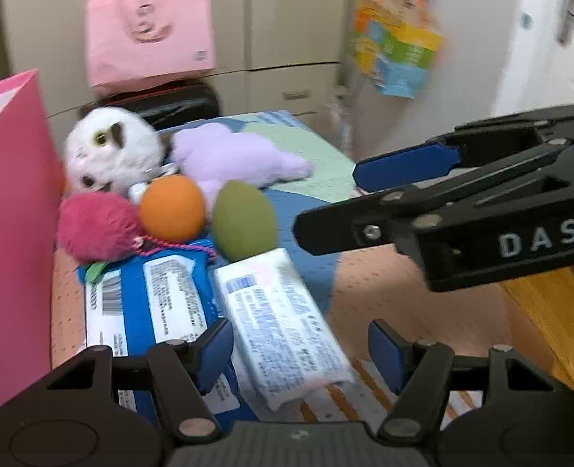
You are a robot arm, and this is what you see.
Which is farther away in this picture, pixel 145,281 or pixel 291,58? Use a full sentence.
Of the two, pixel 145,281 and pixel 291,58, the farther is pixel 291,58.
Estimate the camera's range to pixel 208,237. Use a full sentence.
The camera is separated from pixel 208,237 by 202 mm.
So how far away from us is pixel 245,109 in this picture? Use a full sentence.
Relative to the camera, pixel 245,109 sits at a depth of 1072 mm.
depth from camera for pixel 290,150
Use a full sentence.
The distance between the lens and pixel 290,150 is 322 mm.
